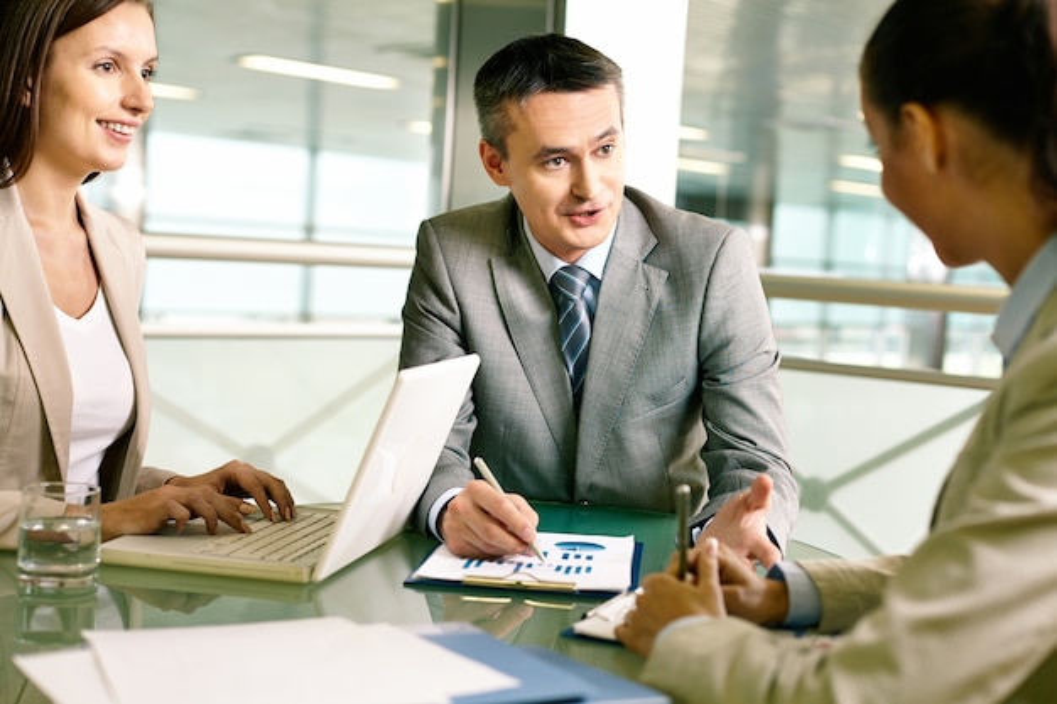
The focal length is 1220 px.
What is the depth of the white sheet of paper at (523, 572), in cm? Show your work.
Edge pixels: (422, 561), (633, 570)
True size ~ 26.6 cm
Size in pixels = sqrt((633 - 422)**2 + (570 - 561)**2) = 211 px
Depth = focal length * true size / size in pixels = 1220 * 26.6 / 211 = 153.8 cm
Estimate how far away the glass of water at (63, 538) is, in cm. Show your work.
Edge pixels: (58, 482), (58, 593)
True size ~ 12.5 cm
Size in pixels = 593 - 482 = 111 px
Depth = focal length * true size / size in pixels = 1220 * 12.5 / 111 = 137.4 cm
